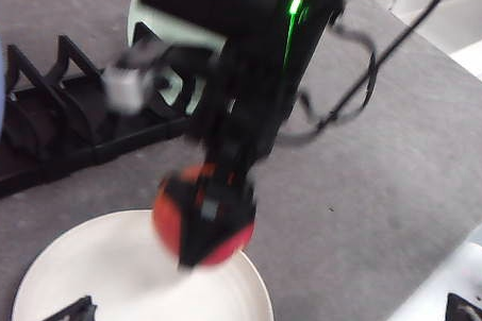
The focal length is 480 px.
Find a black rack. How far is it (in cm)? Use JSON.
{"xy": [60, 131], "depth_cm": 45.0}
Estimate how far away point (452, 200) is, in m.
0.653
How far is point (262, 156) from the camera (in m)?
0.360
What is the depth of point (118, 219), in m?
0.446
